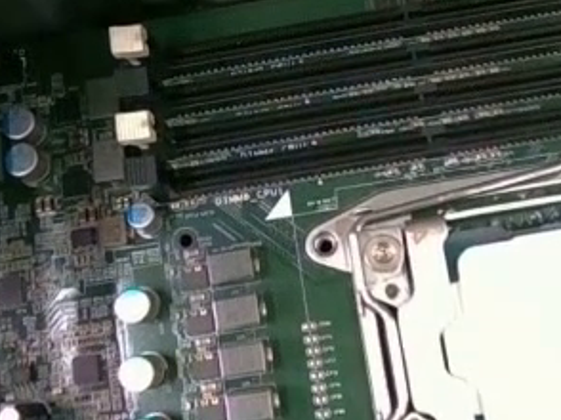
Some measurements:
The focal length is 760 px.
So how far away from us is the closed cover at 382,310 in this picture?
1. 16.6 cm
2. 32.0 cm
1
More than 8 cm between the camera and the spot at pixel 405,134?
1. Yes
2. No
1
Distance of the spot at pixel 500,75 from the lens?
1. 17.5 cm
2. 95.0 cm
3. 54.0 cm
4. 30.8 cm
1
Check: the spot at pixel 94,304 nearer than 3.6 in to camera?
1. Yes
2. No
2
